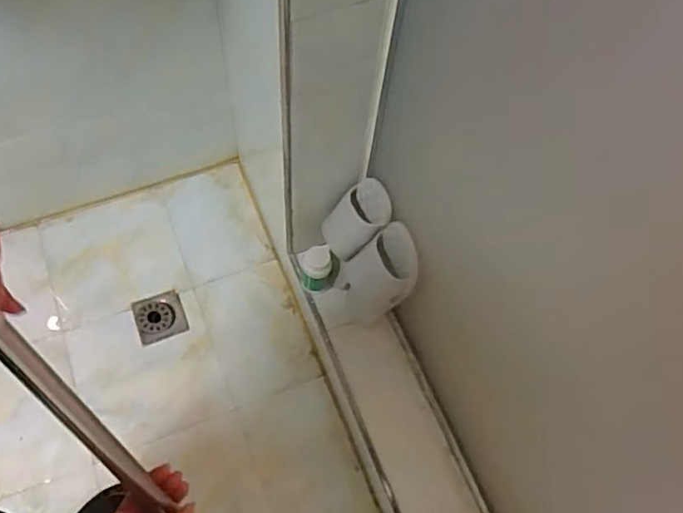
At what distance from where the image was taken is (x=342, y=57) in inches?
34.86

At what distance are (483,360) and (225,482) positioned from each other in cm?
56.7

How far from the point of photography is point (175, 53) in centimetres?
110.5

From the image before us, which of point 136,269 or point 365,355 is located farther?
point 136,269

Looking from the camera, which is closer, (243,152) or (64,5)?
(64,5)

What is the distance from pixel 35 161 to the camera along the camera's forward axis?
1.256 m

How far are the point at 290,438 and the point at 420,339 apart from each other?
0.341m

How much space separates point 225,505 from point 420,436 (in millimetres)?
409

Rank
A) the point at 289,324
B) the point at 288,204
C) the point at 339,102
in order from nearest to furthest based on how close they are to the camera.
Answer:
the point at 339,102 → the point at 288,204 → the point at 289,324

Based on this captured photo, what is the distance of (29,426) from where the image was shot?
116.4 centimetres

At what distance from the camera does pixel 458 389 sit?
1107 millimetres

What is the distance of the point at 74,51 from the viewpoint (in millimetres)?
1084

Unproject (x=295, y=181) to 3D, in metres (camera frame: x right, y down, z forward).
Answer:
(-0.085, -0.136, 1.099)

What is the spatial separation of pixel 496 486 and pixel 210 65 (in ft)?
3.048

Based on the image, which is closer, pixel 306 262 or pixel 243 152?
pixel 306 262

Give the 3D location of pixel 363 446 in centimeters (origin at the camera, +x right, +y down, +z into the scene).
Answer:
(4.2, 37.4, 118.5)

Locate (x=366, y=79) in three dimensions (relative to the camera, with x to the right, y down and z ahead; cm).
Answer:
(3.5, -26.5, 91.7)

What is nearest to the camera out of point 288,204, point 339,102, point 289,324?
point 339,102

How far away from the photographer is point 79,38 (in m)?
1.065

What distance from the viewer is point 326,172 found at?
107.8cm

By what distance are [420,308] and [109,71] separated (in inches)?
28.79

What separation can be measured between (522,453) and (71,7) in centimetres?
107.5

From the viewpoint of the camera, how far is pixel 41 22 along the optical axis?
1028 millimetres
